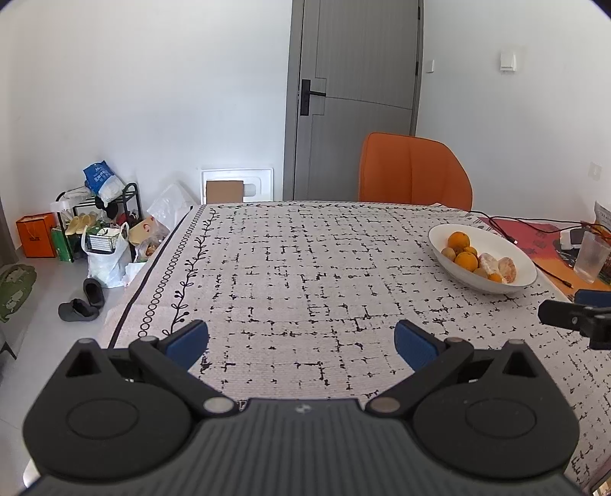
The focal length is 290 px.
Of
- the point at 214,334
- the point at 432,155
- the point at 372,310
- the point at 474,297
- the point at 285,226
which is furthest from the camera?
the point at 432,155

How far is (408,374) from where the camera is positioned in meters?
0.237

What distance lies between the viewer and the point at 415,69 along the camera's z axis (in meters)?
1.495

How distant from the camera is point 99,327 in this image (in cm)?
117.1

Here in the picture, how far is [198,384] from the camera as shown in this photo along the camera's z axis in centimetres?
6.7

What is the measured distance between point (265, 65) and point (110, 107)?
104.2cm

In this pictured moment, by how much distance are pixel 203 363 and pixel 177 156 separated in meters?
1.709

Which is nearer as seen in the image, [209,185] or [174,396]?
[174,396]

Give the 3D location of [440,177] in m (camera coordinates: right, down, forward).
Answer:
(0.491, -0.285, 0.920)

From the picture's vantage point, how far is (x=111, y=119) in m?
1.396

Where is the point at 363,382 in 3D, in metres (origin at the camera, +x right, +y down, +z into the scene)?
(0.052, 0.111, 0.229)

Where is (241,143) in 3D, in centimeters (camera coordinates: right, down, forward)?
(-38.3, -69.3, 163.7)

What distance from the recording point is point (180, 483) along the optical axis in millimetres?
34

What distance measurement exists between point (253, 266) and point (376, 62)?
172.6 centimetres

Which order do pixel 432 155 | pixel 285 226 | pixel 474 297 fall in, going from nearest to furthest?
pixel 474 297 < pixel 285 226 < pixel 432 155

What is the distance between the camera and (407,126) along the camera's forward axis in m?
1.691

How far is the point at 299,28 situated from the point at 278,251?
63.92 inches

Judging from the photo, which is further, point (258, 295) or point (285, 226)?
point (285, 226)

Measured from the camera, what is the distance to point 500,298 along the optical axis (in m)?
0.340

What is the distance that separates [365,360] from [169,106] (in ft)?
5.921

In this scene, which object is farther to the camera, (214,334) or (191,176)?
(191,176)

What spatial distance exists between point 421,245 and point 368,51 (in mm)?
1595

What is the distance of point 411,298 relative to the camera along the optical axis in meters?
0.341
